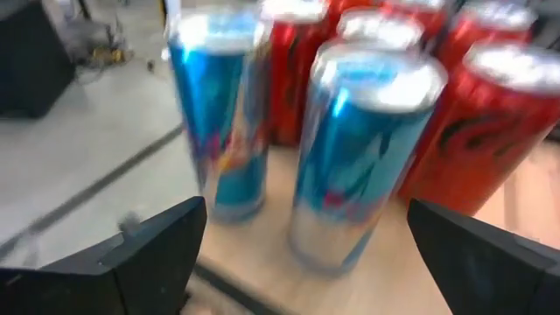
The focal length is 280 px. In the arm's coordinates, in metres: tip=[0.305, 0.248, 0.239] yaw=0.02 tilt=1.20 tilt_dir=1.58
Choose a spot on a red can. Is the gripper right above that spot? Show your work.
Red can: at (496, 115)
Where the gripper would land: (294, 309)
Gap right in the picture ≈ 0.104 m
Gap up in the picture ≈ 0.059 m
Picture right, in the arm's axes = (cos(yaw), sin(yaw)) = (cos(0.02), sin(0.02)) = (1.000, 0.020)
Picture up, in the arm's axes = (-sin(yaw), cos(yaw)) = (-0.020, 1.000)
Move = gap right × picture right + gap up × picture up = 0.104 × (1.000, 0.020) + 0.059 × (-0.020, 1.000) = (0.103, 0.061) m
New position = tip + move = (0.305, 0.248) + (0.103, 0.061) = (0.408, 0.309) m
Distance to move = √(0.103² + 0.061²) = 0.120 m
Lined up (within 0.02 m)? 0.120 ≥ 0.02, so no
